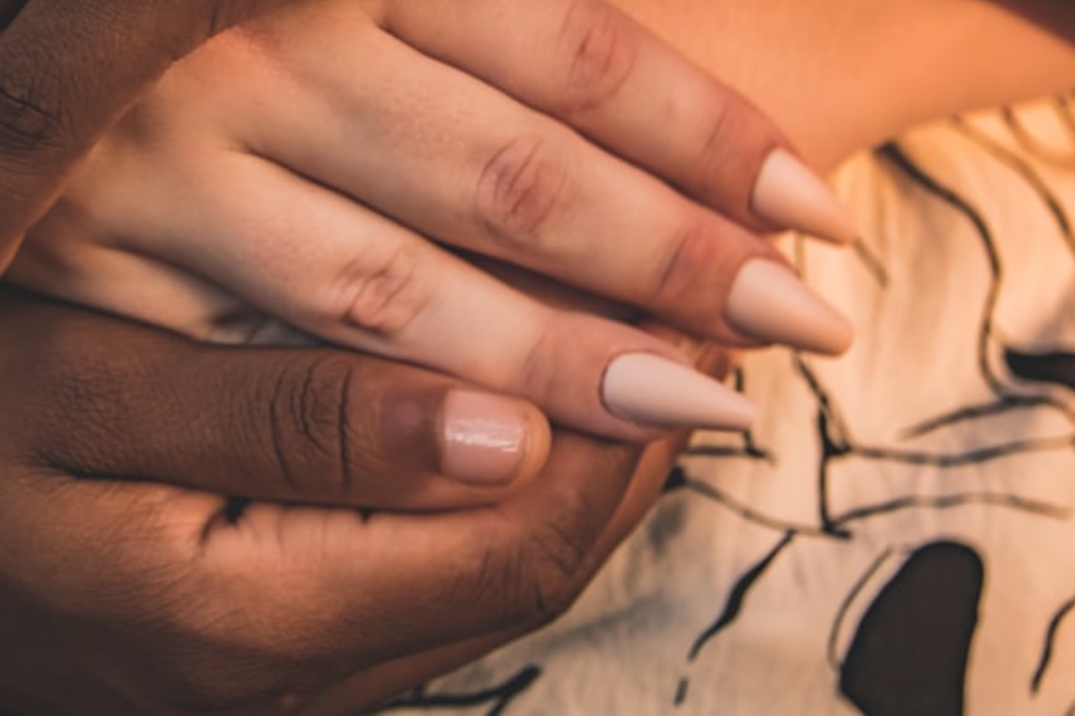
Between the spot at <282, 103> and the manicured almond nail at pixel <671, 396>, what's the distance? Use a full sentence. In the real scene, the spot at <282, 103> and the manicured almond nail at pixel <671, 396> are separated by 6.6 centimeters, point to point.
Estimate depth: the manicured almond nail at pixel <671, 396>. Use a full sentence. The estimated depth of the manicured almond nail at pixel <671, 396> from the camera is 29.6 centimeters.
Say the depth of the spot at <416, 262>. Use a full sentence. In this image, the depth of the spot at <416, 262> is roughly 29.7 centimeters.
